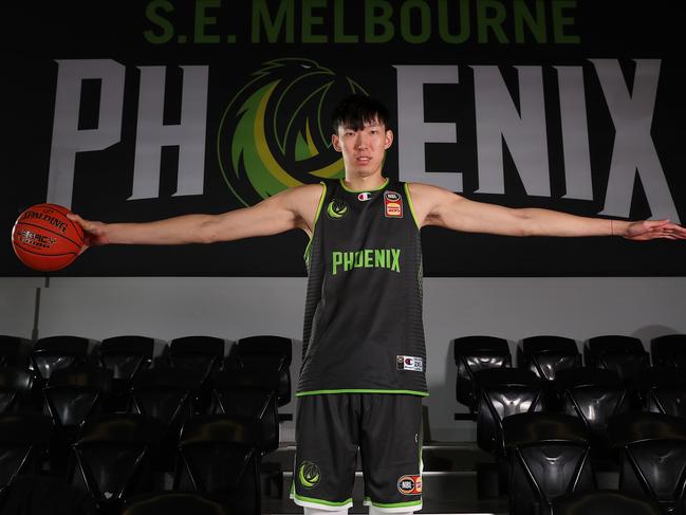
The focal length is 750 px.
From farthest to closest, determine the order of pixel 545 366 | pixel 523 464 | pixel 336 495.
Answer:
pixel 545 366 → pixel 523 464 → pixel 336 495

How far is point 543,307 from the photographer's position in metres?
6.79

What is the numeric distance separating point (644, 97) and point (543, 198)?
139 cm

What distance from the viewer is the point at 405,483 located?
2.18m

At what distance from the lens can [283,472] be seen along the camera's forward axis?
469cm

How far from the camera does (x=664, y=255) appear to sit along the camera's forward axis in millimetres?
6772

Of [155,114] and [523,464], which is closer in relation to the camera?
[523,464]

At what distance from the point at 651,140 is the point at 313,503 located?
5.90 meters

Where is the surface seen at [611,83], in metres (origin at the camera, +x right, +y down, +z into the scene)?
(2.54, -1.65, 7.09)

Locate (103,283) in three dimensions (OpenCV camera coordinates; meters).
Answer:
(-2.20, 0.24, 6.88)

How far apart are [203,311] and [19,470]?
3.25 metres

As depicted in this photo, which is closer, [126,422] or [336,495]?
[336,495]

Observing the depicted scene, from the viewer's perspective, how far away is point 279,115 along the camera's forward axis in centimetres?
707

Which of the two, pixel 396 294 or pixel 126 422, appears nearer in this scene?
pixel 396 294

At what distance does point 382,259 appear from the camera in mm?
2336

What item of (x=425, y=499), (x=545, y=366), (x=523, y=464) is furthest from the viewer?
(x=545, y=366)

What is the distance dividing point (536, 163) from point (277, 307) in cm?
274

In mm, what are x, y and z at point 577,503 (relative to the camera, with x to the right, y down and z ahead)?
(905, 950, 2891)

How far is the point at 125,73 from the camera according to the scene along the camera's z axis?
720cm

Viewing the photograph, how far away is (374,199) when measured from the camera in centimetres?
246

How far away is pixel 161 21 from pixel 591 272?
4725mm

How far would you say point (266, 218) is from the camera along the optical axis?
8.42 feet

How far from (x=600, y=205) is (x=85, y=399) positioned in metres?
4.71
